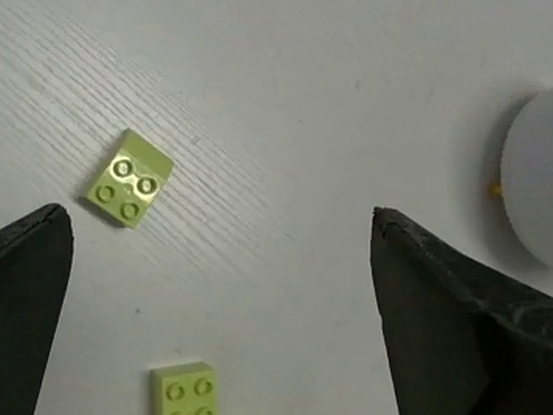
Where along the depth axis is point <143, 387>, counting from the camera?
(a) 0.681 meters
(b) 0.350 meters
(b) 0.350 meters
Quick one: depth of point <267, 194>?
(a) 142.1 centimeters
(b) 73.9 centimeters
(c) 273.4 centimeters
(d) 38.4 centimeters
(d) 38.4 centimeters
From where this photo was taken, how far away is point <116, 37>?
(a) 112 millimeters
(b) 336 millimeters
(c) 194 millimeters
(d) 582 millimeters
(b) 336 millimeters
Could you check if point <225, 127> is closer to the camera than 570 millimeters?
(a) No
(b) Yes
(b) Yes
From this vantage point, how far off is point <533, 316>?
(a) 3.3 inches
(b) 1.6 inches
(a) 3.3 inches
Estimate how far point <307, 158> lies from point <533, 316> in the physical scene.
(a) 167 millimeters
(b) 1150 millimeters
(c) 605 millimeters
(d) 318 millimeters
(d) 318 millimeters
